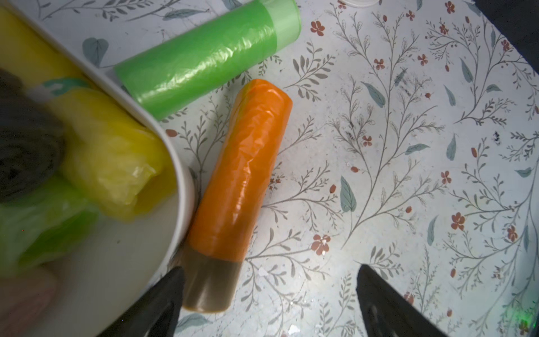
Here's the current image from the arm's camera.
1. Is the orange roll seen at column 229, row 208 over 100 millimeters across?
No.
2. How do I get the orange roll seen at column 229, row 208 to the location of the green roll seen at column 176, row 72? Answer in camera directions: left/right, up/down, forward/back. Measure in mm. Use signs: + is right and down and forward.
(-39, -87, 11)
